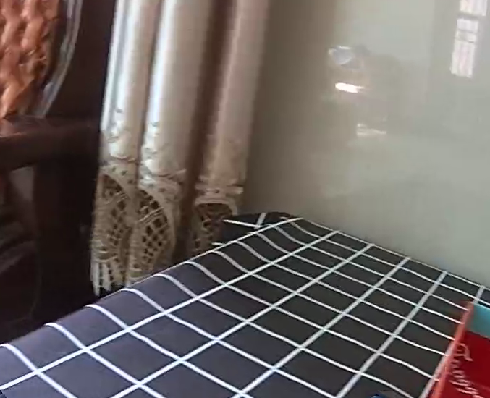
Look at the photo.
Measured from the camera, the spot at pixel 269,383 is 0.317 metres away.
Between the spot at pixel 37,342 and the spot at pixel 340,14, the one that lies farther from the camera is the spot at pixel 340,14.
The spot at pixel 156,48 sits 0.591 metres from the camera.
